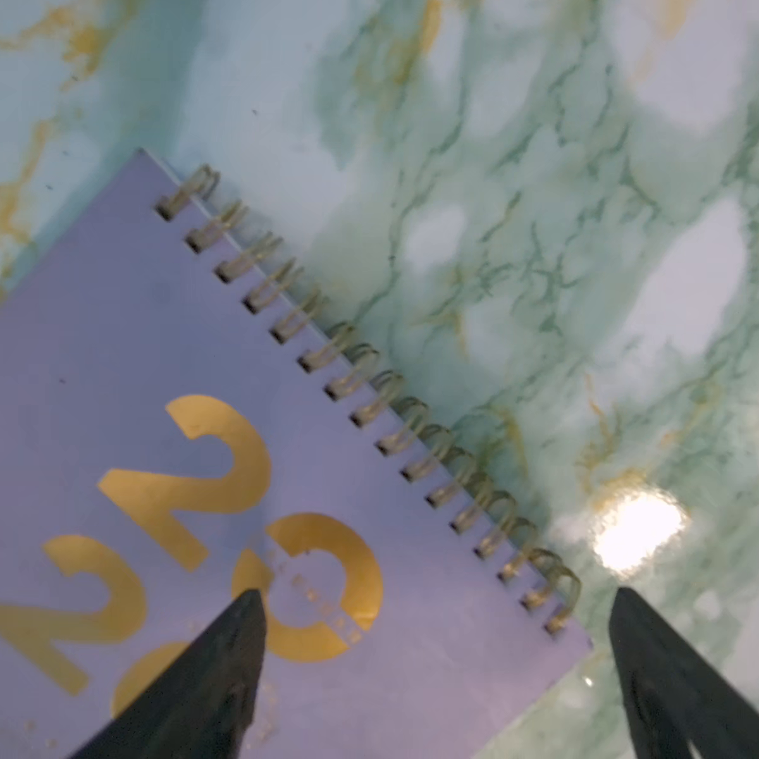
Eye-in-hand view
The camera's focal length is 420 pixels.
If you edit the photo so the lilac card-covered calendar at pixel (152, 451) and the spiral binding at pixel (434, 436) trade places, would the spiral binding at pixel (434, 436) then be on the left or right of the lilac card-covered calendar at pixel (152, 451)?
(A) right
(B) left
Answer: (B)
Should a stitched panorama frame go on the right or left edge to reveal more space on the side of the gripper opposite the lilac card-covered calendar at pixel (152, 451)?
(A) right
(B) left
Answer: (A)
